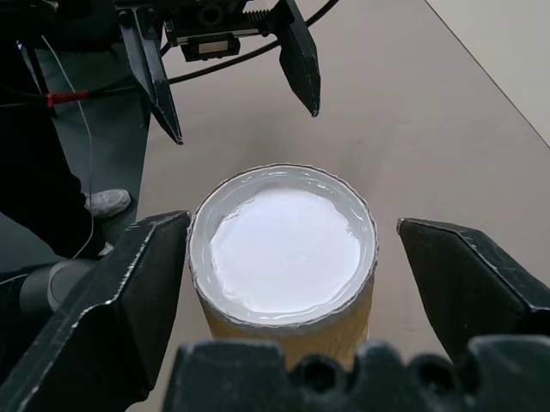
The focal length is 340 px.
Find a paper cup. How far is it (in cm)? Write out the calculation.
Pixel: (284, 245)
Edges: (189, 253), (373, 275)
Size in pixels = √((373 - 189)² + (275 - 253)²) = 185 px
Actual size ≈ 4.8 cm
Distance = focal length · actual size / size in pixels = 340 · 4.8 / 185 = 8.8 cm
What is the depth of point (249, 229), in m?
0.099
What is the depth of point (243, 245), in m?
0.095
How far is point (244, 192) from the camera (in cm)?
10.5
